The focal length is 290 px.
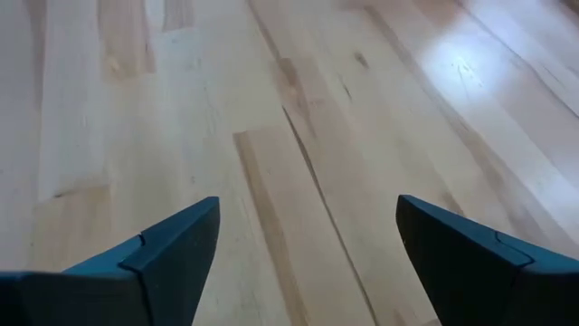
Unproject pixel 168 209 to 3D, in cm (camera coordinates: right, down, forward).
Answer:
(-7.6, 3.1, 18.9)

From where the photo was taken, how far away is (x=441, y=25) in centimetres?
29.1

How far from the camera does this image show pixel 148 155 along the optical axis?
0.207 meters

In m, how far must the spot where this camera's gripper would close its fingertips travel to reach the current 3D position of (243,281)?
0.088

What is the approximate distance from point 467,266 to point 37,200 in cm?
23.6

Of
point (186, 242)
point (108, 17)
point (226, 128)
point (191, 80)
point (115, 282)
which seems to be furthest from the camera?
point (108, 17)

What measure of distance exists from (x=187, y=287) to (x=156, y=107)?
18.2cm

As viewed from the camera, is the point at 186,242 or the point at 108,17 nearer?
the point at 186,242

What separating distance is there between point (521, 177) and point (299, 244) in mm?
170

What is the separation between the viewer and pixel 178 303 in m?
0.075

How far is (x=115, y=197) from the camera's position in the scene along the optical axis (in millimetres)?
191

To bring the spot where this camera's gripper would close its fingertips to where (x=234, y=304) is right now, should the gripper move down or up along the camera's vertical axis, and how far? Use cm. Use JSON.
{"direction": "down", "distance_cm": 6.2}

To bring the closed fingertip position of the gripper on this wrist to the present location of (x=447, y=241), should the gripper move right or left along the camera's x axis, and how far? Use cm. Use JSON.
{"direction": "right", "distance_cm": 3.3}

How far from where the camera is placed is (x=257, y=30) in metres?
0.275

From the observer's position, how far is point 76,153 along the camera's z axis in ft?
0.675

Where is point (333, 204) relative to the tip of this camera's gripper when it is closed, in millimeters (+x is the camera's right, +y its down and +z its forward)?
(20, 10, 87)

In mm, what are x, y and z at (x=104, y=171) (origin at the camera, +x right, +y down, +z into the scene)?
(-125, 7, 200)

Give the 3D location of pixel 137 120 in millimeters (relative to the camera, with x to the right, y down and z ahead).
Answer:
(-113, -30, 221)

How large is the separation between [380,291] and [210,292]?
0.322 ft

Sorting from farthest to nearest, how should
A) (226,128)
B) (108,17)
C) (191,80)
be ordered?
1. (108,17)
2. (191,80)
3. (226,128)

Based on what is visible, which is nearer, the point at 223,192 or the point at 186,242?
the point at 186,242

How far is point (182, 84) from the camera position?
0.786ft

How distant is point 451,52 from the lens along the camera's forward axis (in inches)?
10.73

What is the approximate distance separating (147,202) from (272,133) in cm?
9.7

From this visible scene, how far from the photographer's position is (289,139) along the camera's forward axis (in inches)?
8.63

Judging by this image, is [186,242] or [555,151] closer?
[186,242]

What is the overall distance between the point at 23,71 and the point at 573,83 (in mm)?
471
